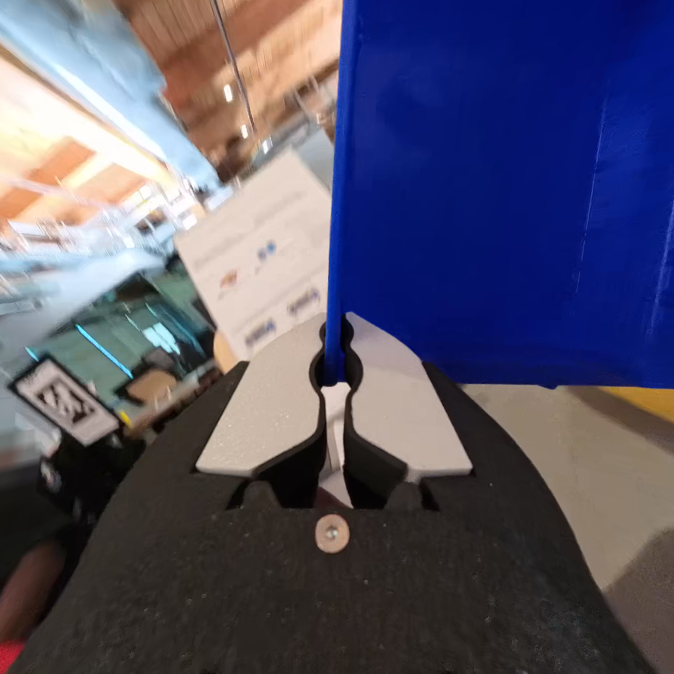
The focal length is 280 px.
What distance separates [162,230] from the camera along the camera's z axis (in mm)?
4949

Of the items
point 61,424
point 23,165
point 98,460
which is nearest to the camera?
point 61,424

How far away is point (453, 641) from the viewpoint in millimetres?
38

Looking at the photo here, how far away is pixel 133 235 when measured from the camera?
4.470 m

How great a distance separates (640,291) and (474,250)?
0.326ft

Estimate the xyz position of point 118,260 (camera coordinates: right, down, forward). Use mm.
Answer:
(-3446, -1212, 4467)

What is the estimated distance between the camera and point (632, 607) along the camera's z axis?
0.664ft

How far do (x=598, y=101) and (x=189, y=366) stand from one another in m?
3.770

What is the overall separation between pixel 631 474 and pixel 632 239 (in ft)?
0.736

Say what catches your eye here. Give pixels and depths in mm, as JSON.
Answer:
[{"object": "blue box", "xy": [510, 182], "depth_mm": 184}, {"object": "yellow box", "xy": [645, 404], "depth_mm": 291}, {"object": "white poster board", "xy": [263, 262], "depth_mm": 477}]

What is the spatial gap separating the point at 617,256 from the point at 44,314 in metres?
6.521

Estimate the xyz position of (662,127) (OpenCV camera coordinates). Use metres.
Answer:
(0.187, -0.121, 0.163)

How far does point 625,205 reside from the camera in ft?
0.580

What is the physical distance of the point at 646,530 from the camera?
22.8cm

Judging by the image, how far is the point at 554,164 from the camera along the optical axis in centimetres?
18.4

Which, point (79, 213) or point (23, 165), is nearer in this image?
point (23, 165)

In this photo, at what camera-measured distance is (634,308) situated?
0.175 metres

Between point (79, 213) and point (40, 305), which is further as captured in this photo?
point (40, 305)
